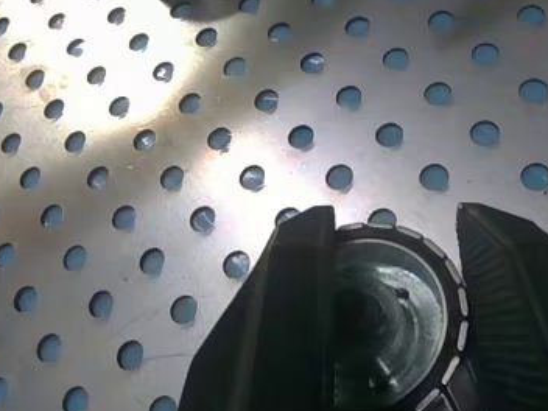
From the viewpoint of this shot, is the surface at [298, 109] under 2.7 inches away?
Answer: No.
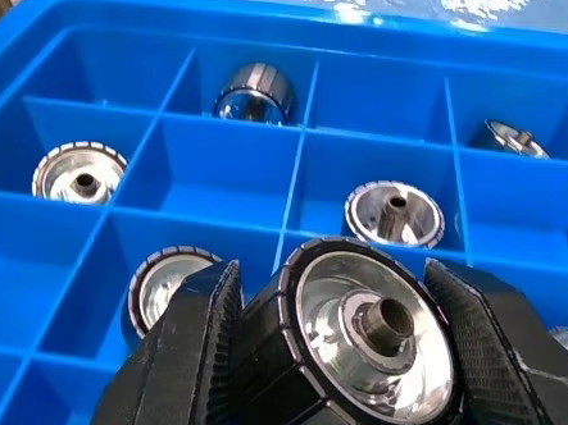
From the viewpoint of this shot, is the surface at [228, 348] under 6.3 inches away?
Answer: Yes.
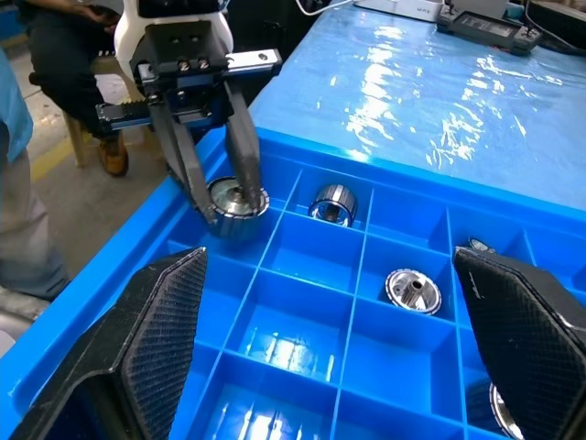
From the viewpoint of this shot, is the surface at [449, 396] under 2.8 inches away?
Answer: No.
